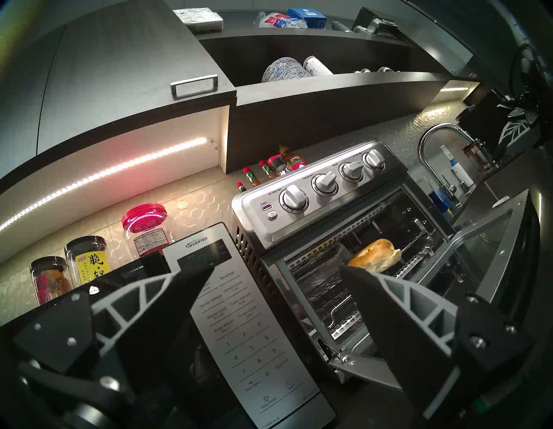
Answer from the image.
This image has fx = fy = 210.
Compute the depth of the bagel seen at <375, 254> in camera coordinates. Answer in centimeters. About 33.9 cm
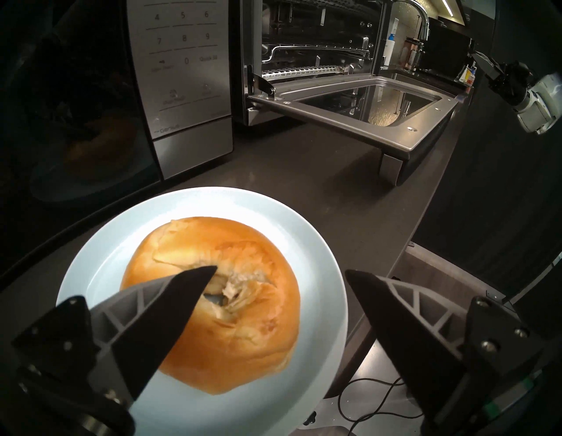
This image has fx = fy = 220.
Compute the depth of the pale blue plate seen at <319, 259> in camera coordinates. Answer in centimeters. About 15.4 cm
